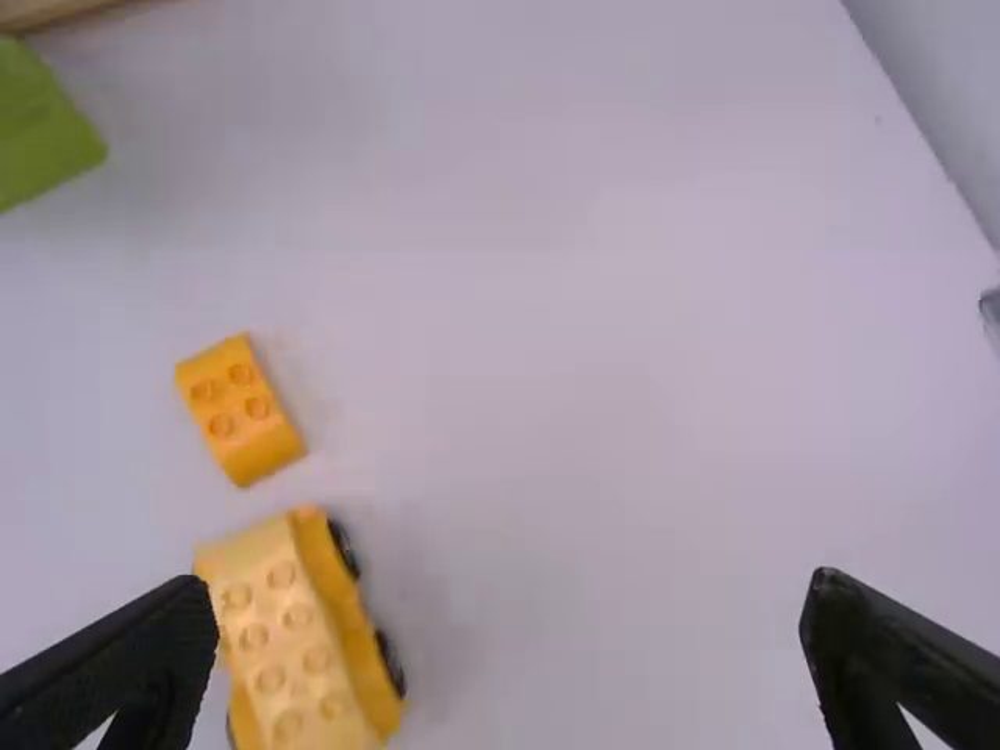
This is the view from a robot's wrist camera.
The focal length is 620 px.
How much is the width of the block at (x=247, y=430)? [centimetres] It's about 3.0 cm across.
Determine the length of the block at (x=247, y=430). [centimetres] It's 5.5 cm long.
